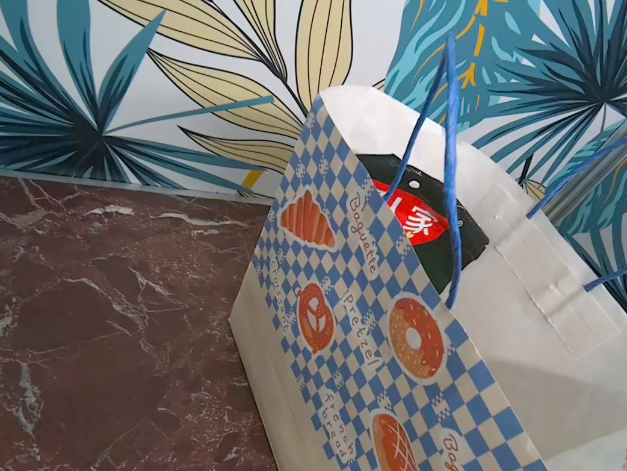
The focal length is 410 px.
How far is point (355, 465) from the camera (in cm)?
29.8
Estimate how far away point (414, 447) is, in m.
0.245
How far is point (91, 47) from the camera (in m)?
0.437
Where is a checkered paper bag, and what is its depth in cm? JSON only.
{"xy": [433, 414], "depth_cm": 22.9}
